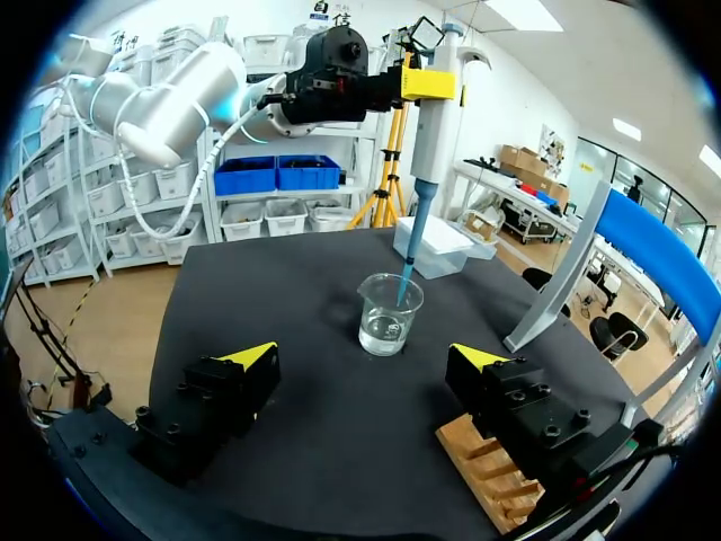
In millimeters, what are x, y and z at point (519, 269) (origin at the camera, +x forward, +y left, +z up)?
(2092, -1601, -72)

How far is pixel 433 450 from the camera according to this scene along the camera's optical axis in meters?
0.173

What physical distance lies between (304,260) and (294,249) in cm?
4.4

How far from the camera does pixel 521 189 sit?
1.689m

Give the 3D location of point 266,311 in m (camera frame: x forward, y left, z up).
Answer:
(0.307, 0.138, -0.068)

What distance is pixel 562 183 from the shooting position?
3678 millimetres

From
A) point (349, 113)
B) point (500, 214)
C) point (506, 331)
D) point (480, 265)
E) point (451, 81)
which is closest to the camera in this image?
point (451, 81)

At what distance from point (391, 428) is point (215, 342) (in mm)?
230

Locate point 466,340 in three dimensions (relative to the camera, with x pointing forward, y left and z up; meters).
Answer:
(0.303, -0.144, -0.110)

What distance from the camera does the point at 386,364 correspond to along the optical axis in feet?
0.862

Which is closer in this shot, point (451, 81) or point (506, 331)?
point (451, 81)

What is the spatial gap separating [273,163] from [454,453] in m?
1.960

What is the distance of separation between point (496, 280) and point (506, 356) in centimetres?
20.5

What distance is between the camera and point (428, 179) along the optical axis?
181 millimetres

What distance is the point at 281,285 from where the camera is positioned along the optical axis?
357mm

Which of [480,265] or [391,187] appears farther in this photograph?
[391,187]

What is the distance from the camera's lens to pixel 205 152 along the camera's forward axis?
1123 mm

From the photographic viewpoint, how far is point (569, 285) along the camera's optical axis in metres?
0.290

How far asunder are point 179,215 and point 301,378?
1.927 metres

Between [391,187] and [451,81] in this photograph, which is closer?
[451,81]

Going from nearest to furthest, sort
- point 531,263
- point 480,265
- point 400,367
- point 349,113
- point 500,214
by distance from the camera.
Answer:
point 349,113, point 400,367, point 480,265, point 531,263, point 500,214

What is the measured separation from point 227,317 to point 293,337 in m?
0.102

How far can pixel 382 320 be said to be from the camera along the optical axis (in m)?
0.238
